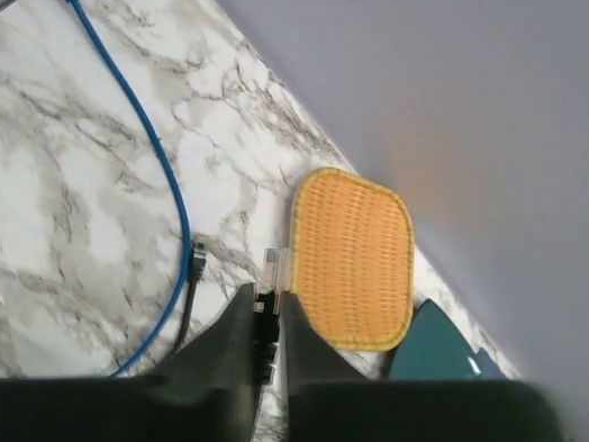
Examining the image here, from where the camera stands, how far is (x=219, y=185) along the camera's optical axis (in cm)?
42.0

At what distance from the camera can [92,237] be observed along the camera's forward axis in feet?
1.118

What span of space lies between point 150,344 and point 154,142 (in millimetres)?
171

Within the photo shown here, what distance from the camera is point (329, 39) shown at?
1.426 ft

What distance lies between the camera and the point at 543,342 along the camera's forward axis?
0.661m

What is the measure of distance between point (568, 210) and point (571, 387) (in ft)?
1.429

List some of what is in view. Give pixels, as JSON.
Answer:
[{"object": "blue cable", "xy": [161, 162]}]

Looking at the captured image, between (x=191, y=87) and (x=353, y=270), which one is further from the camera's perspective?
(x=353, y=270)

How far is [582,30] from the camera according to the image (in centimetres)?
32.9

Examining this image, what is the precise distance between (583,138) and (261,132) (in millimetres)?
299

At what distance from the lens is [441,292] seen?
2.068 ft

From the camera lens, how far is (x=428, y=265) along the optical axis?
61.7cm

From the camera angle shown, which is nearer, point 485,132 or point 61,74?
point 61,74

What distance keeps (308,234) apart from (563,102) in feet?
0.837

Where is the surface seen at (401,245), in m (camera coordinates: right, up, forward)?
(0.134, -0.031, 0.552)

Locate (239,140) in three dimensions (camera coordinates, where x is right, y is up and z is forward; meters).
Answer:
(-0.054, 0.080, 0.442)

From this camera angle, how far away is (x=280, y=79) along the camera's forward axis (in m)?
0.486
